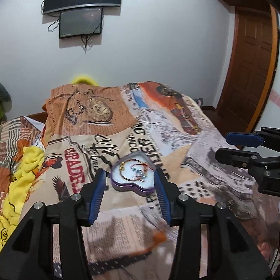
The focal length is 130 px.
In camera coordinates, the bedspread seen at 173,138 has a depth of 38.1 centimeters.
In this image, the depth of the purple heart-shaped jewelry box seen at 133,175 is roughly 27.3 centimeters.
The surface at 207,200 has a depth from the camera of 21.5 centimeters.
